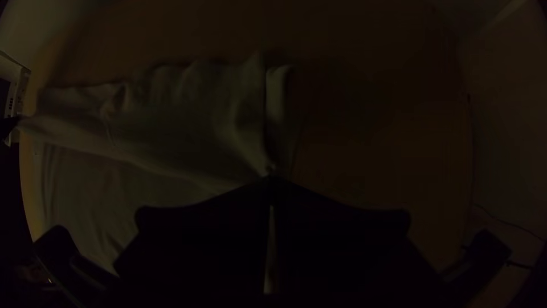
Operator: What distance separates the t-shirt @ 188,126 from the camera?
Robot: Roughly 16.2 centimetres.
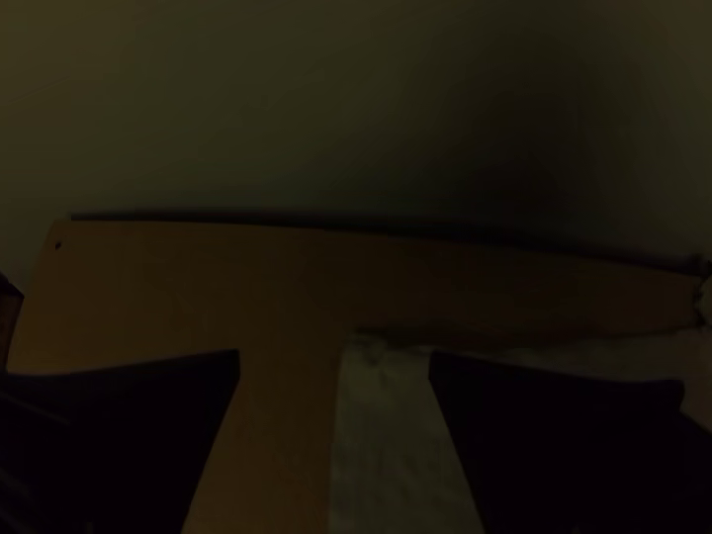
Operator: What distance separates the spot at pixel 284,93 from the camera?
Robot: Roughly 17.5 centimetres.
